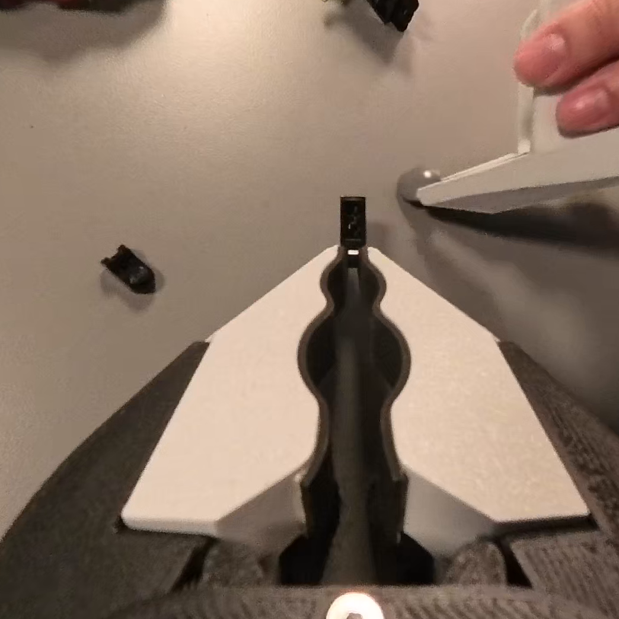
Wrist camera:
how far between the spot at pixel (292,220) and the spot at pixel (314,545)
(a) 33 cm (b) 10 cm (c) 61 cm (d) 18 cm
b
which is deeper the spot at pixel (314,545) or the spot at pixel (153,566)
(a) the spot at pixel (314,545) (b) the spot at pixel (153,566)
a
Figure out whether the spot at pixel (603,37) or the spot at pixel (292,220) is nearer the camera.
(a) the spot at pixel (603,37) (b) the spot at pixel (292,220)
a
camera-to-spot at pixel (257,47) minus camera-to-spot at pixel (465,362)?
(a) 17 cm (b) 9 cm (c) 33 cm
b
